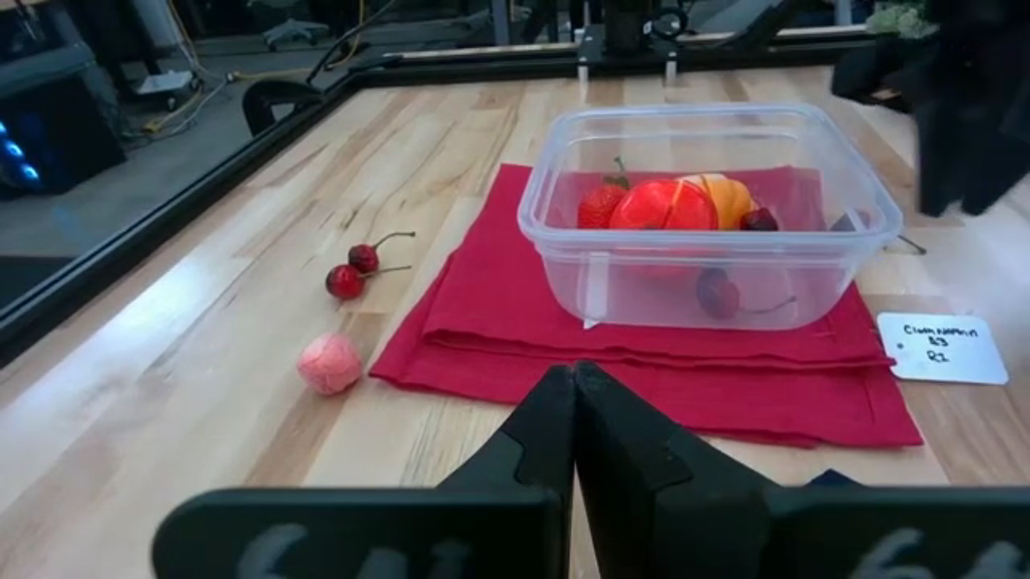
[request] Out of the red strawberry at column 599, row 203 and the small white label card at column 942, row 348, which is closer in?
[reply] Closer: the small white label card
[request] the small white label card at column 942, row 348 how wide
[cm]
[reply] Looks like 5.4 cm.
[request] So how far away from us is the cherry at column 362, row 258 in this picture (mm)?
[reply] I'd estimate 351 mm.
